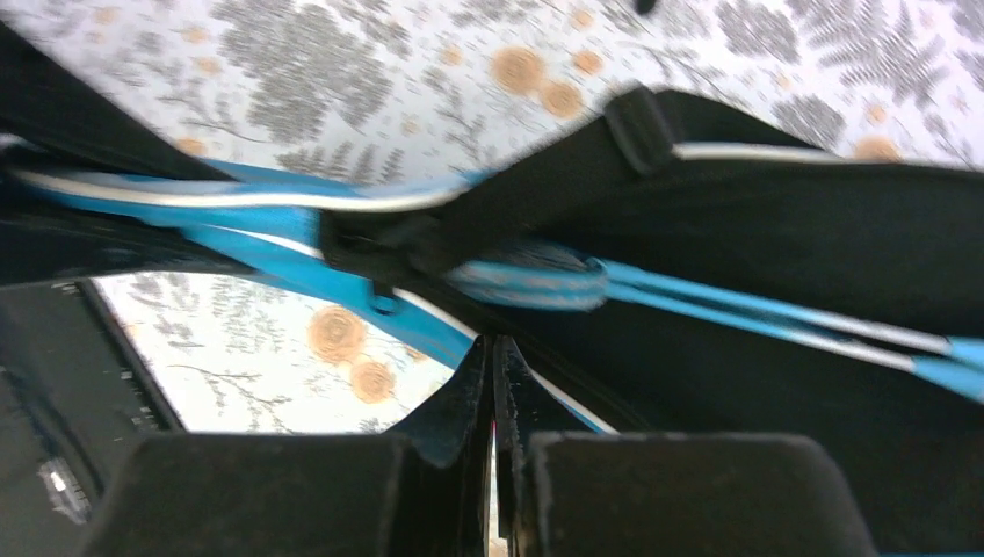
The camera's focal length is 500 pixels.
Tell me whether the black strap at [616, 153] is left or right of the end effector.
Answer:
My answer: right.
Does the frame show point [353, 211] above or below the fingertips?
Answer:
Point [353, 211] appears above the fingertips in the frame.
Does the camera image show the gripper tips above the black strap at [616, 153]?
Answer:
No.
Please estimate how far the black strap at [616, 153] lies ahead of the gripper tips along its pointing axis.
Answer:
2.4 centimetres forward.
